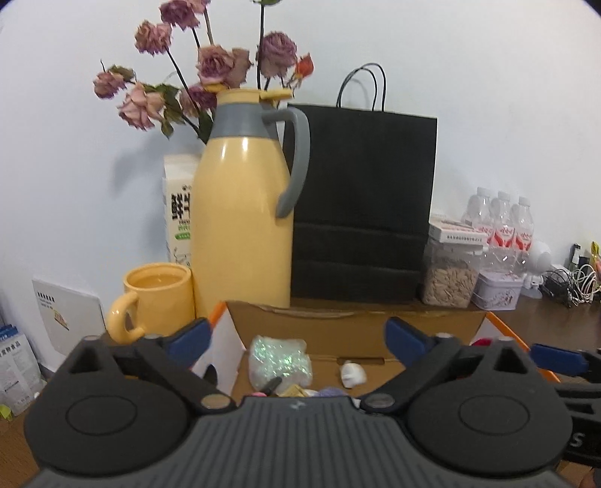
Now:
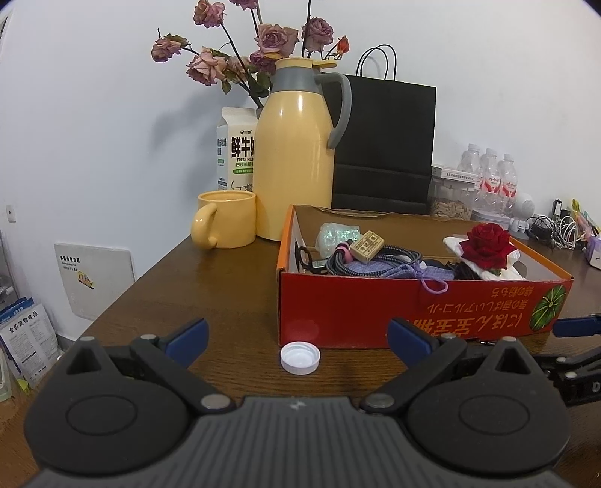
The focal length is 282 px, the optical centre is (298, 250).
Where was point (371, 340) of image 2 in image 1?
out of view
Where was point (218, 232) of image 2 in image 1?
[143, 323]
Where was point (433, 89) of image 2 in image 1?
[433, 121]
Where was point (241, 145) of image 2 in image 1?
[184, 203]
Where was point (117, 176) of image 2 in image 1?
[82, 219]
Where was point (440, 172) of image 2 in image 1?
[439, 234]
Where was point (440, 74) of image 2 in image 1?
[441, 100]
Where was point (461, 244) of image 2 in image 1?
hidden
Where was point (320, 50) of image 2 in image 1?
[281, 74]
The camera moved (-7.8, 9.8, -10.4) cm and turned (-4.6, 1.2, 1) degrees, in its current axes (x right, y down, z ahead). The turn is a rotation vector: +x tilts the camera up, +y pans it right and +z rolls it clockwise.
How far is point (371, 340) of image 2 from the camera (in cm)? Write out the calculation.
Same point in image 1: out of view, so can't triangulate
Estimated depth ~ 21.7 cm
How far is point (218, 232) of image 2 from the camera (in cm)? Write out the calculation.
Same point in image 1: (143, 323)
Lens distortion: too large to triangulate
Estimated depth ~ 41.6 cm
